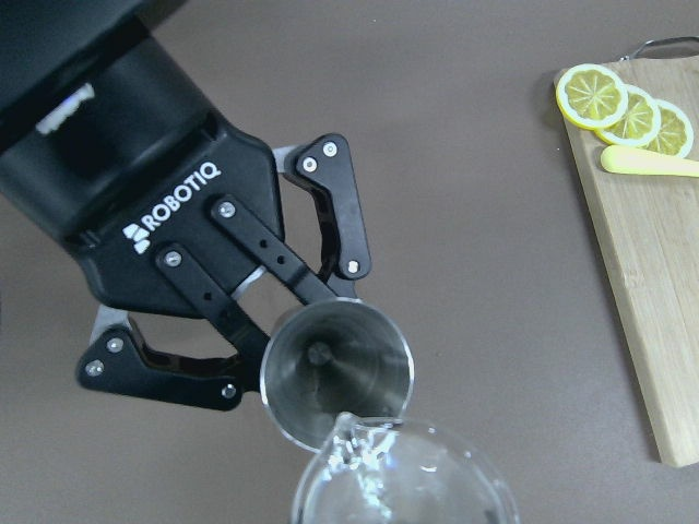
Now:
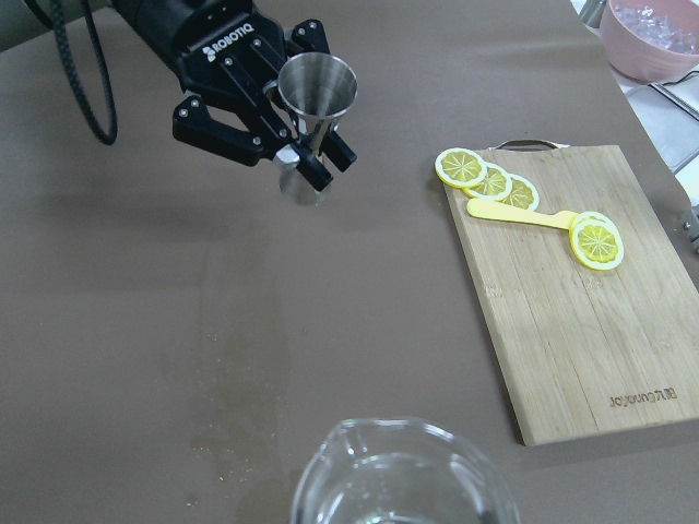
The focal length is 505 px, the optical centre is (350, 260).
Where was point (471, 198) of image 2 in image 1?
[606, 145]
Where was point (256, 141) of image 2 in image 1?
moved
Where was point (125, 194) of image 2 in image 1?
hidden
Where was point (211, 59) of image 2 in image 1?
moved
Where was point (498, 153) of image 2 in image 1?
[639, 65]
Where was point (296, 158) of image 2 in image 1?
moved
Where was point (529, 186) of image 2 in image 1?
[680, 117]
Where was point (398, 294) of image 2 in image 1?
[512, 286]
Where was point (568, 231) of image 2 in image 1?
out of view
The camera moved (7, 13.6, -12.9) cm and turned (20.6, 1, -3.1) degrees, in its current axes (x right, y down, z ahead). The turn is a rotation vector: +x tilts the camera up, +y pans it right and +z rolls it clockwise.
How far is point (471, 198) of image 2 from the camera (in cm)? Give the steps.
Same point in image 1: (606, 145)
Lens distortion: small
Corrected for the turn = (606, 145) rotated by (-20.6, -1, 3.1) degrees = (593, 343)
Parallax in y = 343 - 198 = 145 px
Pixels from centre = 343 - 260 = 83 px
Depth = (focal length × move down - pixels from centre × move ahead) / parallax = (505 × 13.6 - 83 × (-12.9)) / 145 = (6868 - (-1070.7)) / 145 = 7938.7 / 145 = 54.7 cm
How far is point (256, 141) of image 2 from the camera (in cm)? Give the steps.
Same point in image 1: it moved, so can't triangulate
Depth ≈ 31.5 cm
